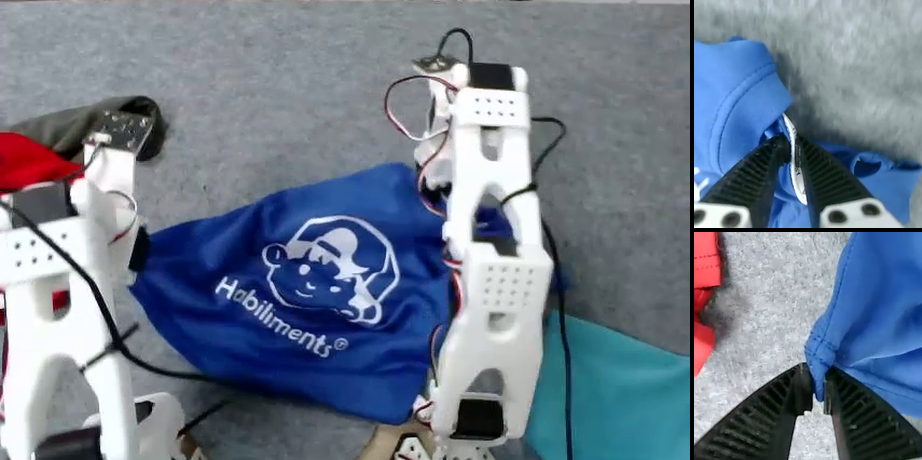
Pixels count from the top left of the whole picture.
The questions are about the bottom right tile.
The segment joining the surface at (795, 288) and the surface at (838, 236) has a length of 4.1 cm.
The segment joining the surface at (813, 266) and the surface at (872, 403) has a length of 11.5 cm.
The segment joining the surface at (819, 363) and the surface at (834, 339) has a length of 1.3 cm.
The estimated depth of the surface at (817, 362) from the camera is 13.4 cm.
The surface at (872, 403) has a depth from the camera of 10.6 cm.
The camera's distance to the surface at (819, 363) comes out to 13.4 cm.
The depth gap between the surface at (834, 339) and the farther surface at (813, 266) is 5.7 cm.
